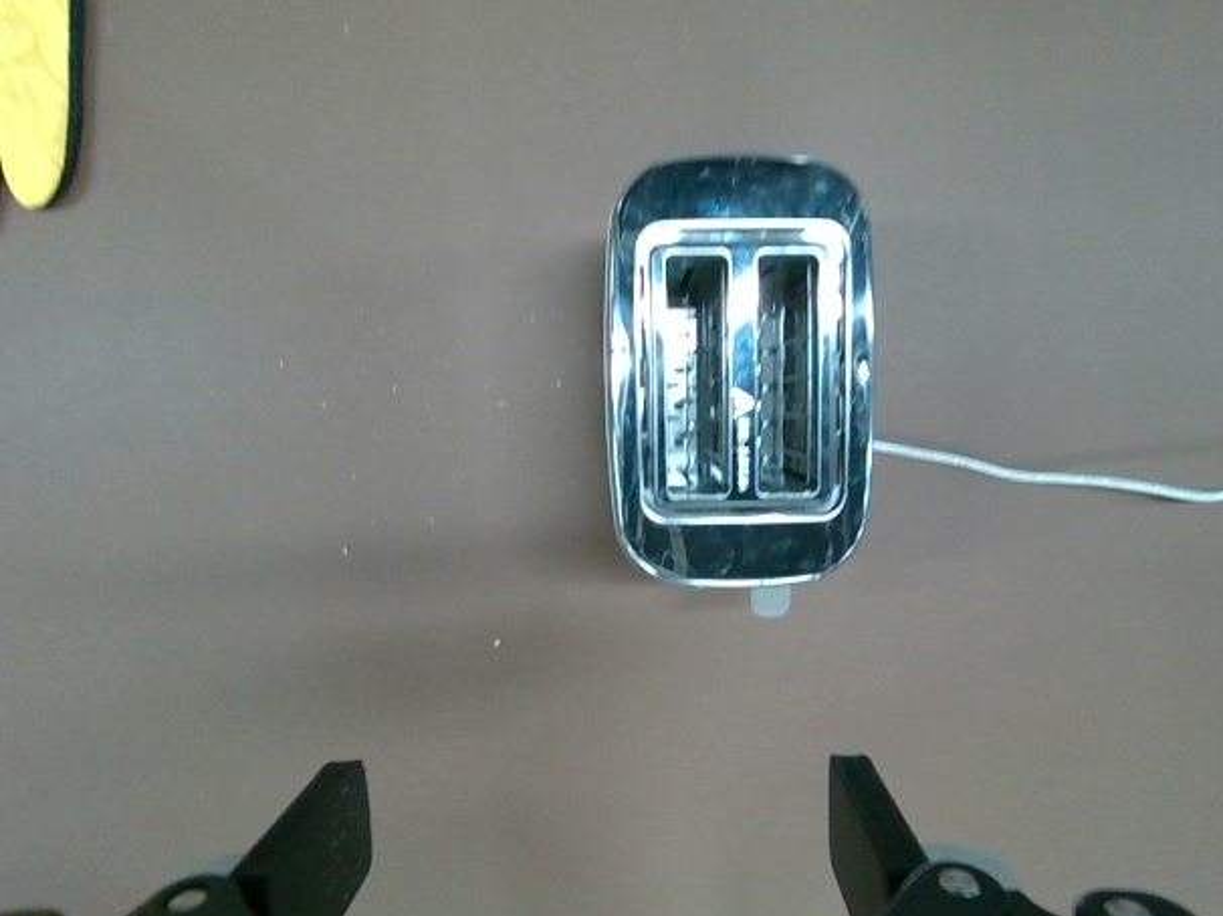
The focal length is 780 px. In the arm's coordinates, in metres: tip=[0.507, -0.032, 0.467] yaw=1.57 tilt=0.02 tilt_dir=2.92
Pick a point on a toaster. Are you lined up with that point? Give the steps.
Toaster: at (741, 406)
Spot straight below the gripper: (625, 542)
Gap right in the image ≈ 0.068 m
Gap up in the image ≈ 0.078 m
Image right, in the arm's axes = (cos(yaw), sin(yaw)) = (cos(1.57), sin(1.57)) = (0.001, 1.000)
Image up, in the arm's axes = (-sin(yaw), cos(yaw)) = (-1.000, 0.001)
Move = gap right · image right + gap up · image up = 0.068 · (0.001, 1.000) + 0.078 · (-1.000, 0.001) = (-0.078, 0.068) m
Target = tip + move = (0.507, -0.032) + (-0.078, 0.068) = (0.429, 0.036) m
Distance to move = √((-0.078)² + 0.068²) = 0.103 m
Lined up (within 0.02 m)? 0.103 ≥ 0.02, so no
